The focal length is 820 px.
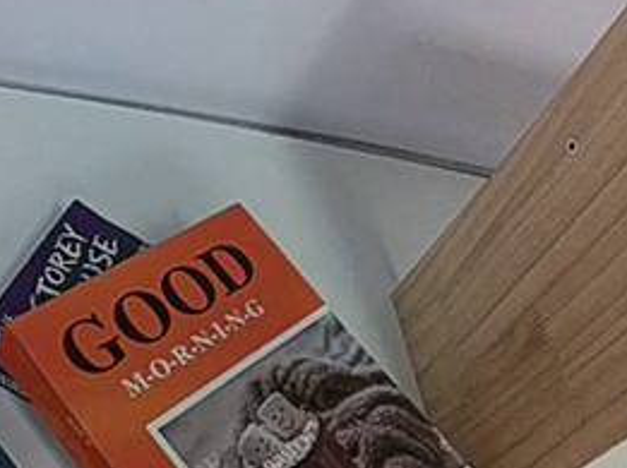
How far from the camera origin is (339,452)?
441 mm

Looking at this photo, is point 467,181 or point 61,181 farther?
point 467,181

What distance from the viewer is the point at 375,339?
1.945 ft

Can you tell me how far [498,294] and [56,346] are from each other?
277mm

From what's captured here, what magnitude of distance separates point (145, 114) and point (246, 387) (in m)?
0.283

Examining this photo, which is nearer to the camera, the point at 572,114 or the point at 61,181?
the point at 572,114

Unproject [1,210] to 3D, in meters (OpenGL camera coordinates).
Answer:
(-0.209, 0.017, -0.520)

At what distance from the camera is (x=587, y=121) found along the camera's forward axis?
18.02 inches

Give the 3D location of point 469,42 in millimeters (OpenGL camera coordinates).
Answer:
(135, 165, -684)

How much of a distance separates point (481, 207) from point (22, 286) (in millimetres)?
301

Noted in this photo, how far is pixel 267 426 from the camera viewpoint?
0.433 m

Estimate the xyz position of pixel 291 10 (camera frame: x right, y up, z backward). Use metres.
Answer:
(-0.015, 0.174, -0.623)

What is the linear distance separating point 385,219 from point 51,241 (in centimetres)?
29.1

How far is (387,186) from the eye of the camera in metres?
0.711

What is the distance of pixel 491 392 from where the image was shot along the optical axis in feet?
1.672

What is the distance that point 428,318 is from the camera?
58.3 cm

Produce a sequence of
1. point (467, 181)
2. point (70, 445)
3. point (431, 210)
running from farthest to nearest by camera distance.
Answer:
point (467, 181)
point (431, 210)
point (70, 445)

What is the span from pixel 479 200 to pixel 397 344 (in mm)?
127

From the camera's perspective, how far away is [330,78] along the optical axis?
68.9cm

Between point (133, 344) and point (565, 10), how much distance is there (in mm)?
475

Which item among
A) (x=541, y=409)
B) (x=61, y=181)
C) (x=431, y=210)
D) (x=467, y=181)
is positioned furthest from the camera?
(x=467, y=181)

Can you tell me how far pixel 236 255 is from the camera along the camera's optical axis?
0.493 metres
